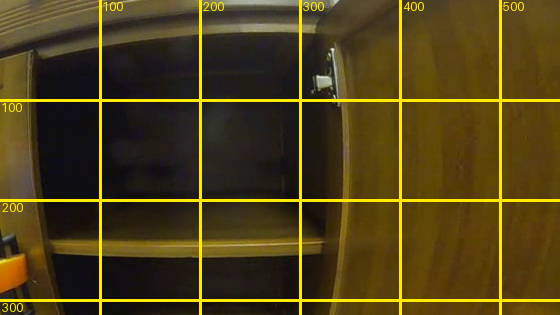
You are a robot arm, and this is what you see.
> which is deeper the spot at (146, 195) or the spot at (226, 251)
the spot at (146, 195)
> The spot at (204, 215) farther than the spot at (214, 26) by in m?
approximately 0.126 m
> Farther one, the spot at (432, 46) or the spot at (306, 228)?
the spot at (306, 228)
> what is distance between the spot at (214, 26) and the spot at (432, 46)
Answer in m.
approximately 0.198 m
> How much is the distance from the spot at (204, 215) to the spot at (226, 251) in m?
approximately 0.127 m
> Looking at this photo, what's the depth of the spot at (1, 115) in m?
approximately 0.229 m
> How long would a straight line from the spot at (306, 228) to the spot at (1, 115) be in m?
approximately 0.349 m
